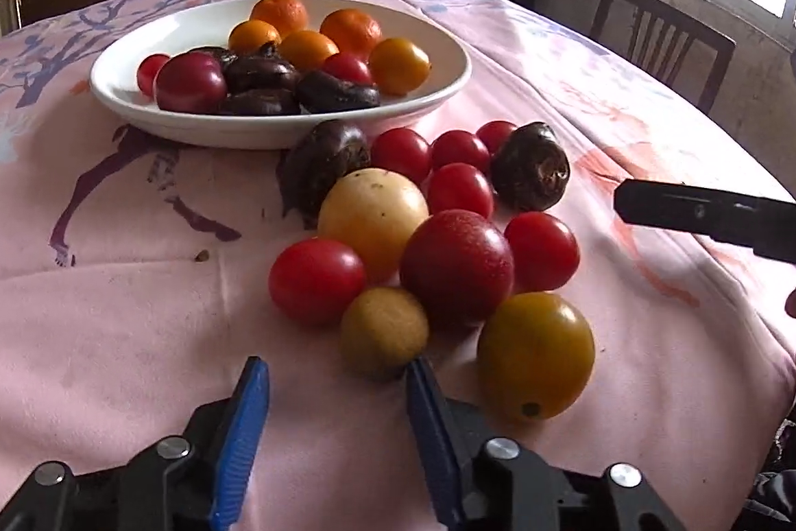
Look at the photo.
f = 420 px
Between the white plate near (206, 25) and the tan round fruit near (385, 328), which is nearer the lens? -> That would be the tan round fruit.
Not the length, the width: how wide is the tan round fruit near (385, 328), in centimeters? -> 2.6 cm, roughly.
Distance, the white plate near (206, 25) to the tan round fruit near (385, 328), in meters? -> Best guess: 0.325 m.
